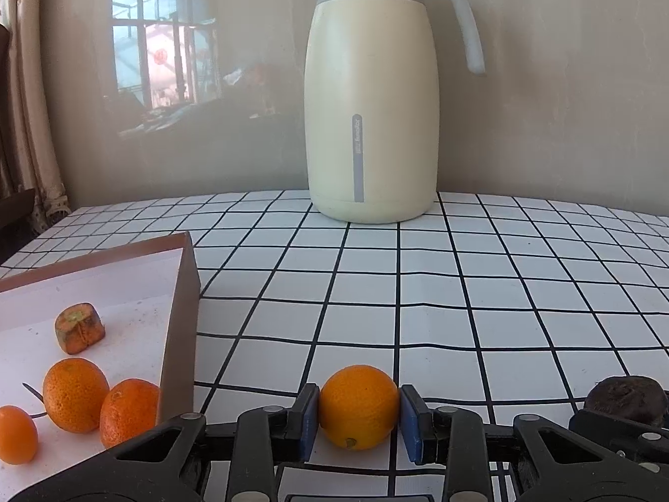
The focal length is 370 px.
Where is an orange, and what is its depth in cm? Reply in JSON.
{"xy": [359, 407], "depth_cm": 12.9}
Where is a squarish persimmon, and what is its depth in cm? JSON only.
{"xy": [79, 330], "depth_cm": 18.5}
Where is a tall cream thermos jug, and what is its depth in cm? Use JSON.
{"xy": [373, 120], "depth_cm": 28.1}
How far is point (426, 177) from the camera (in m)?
0.33
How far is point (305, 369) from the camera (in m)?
0.19
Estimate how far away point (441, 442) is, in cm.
9.7
